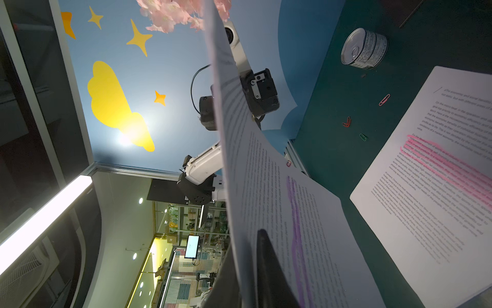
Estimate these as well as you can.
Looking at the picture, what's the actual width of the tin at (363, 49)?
About 9.6 centimeters.
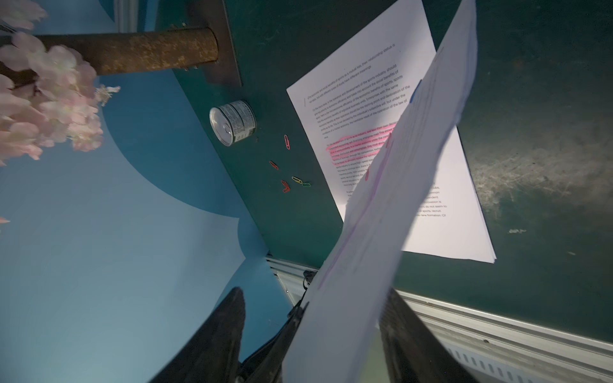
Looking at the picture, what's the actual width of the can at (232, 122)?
About 9.4 centimeters.
